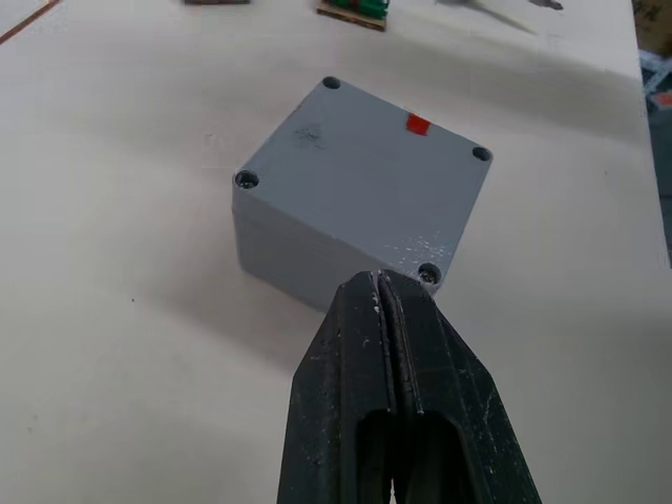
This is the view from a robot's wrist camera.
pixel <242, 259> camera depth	16 cm
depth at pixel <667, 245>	22 cm
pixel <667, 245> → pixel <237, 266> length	23 cm
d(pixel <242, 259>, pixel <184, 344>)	4 cm
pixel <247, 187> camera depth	13 cm
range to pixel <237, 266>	16 cm
